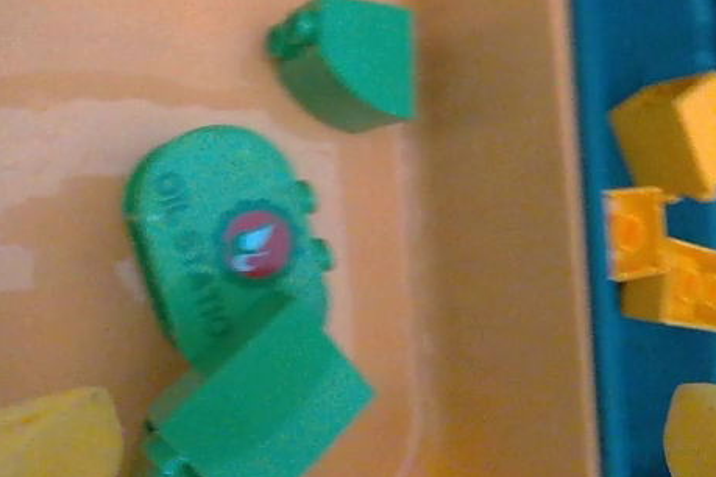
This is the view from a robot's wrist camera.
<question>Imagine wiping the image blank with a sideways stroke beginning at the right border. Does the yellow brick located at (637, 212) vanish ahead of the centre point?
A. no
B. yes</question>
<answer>B. yes</answer>
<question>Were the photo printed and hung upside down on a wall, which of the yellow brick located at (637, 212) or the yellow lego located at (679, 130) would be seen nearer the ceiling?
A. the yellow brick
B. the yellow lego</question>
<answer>A. the yellow brick</answer>
